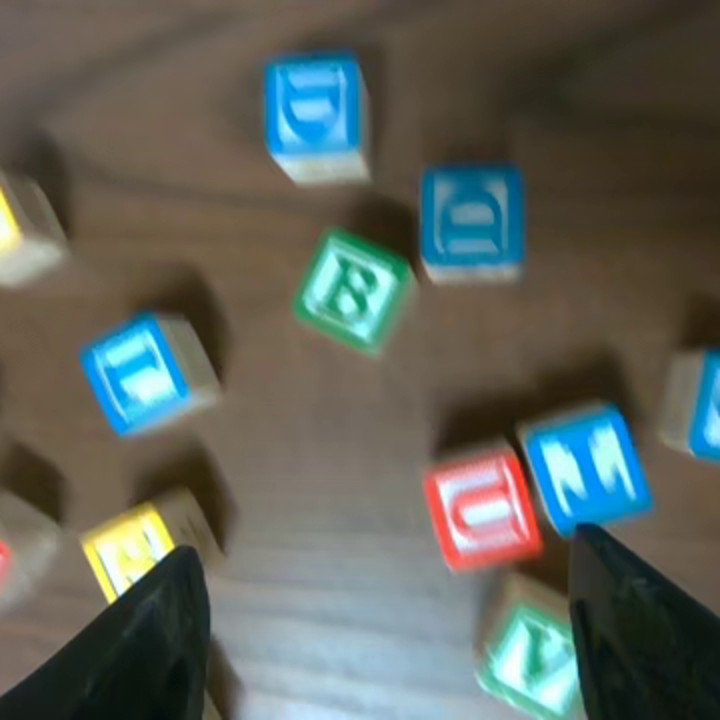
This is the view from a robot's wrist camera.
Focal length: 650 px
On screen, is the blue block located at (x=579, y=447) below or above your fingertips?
Above.
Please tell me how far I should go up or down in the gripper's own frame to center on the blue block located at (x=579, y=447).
3.5 cm down.
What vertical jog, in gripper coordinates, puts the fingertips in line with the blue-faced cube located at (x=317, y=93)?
6.2 cm up.
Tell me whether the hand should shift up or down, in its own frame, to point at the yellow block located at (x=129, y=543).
Down.
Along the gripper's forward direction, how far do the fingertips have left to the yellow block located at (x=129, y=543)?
9.7 cm.
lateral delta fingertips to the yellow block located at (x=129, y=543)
8.0 cm left.
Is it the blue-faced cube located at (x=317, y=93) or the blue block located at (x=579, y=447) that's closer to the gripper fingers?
The blue block.
